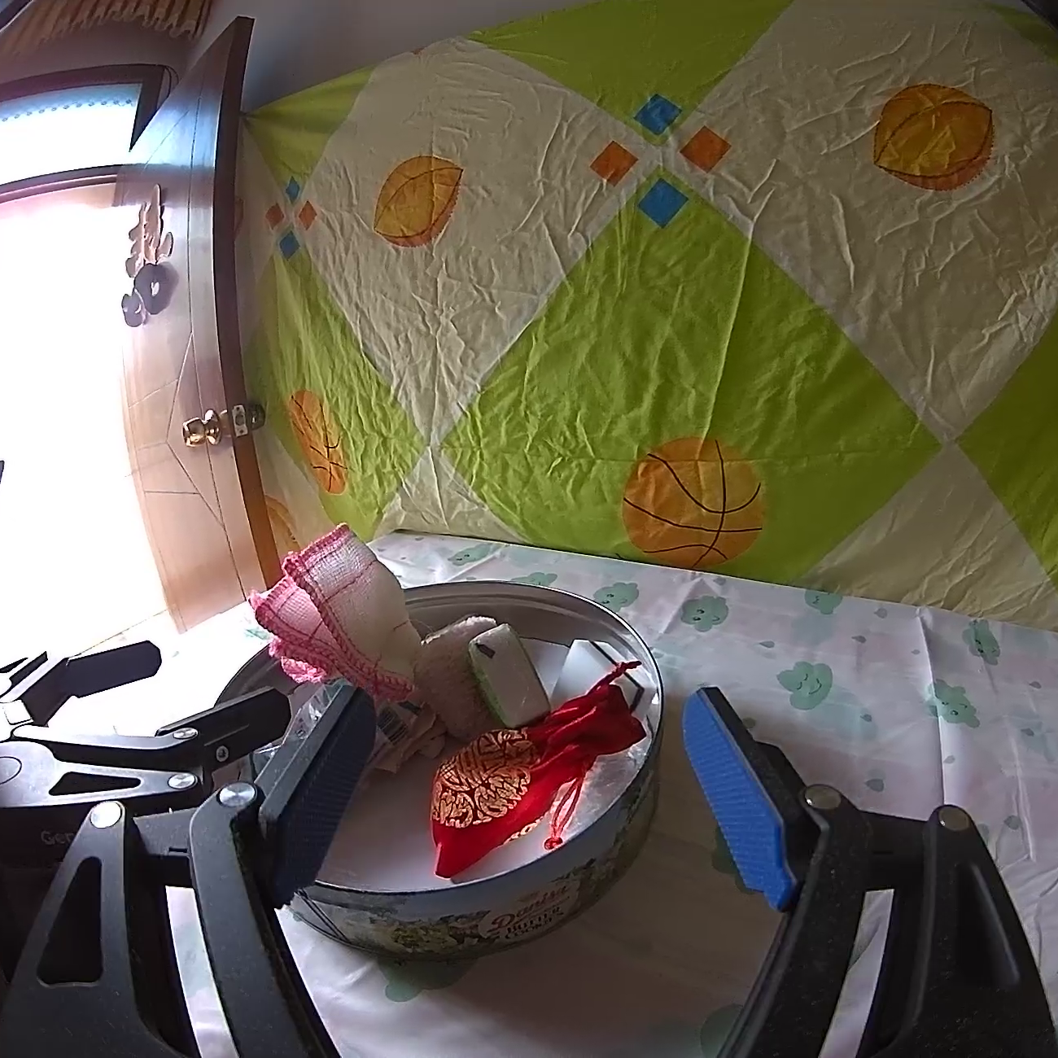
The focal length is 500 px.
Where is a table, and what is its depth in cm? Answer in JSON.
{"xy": [927, 698], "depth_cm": 27.6}
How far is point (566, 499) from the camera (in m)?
0.544
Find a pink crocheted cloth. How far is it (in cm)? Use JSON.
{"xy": [340, 606], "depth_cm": 26.8}
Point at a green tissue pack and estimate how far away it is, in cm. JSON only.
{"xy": [510, 671], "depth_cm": 24.4}
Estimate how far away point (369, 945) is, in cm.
16.7
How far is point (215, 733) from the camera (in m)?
0.124
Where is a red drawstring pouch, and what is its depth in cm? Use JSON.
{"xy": [513, 777], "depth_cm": 21.3}
